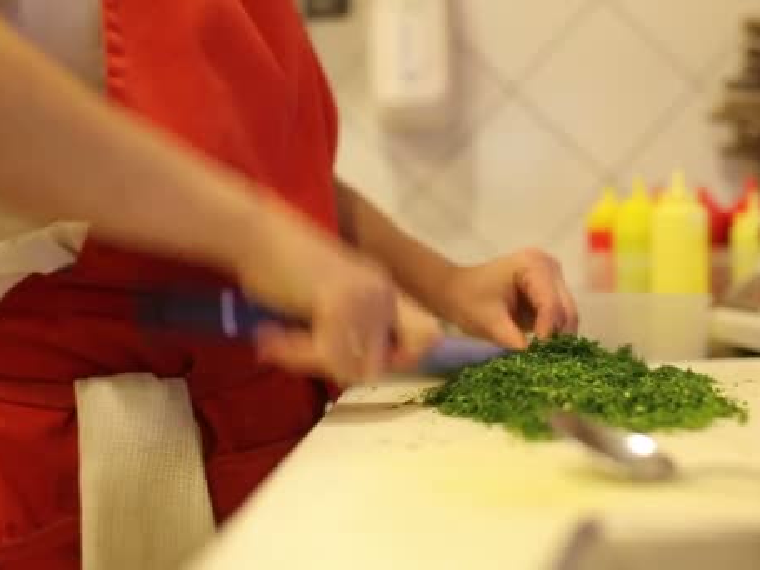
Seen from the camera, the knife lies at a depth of 99.8 cm.
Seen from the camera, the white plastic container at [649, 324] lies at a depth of 146.8 cm.
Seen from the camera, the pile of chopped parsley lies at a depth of 98.4 cm.
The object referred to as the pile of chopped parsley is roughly 23.6 cm long.
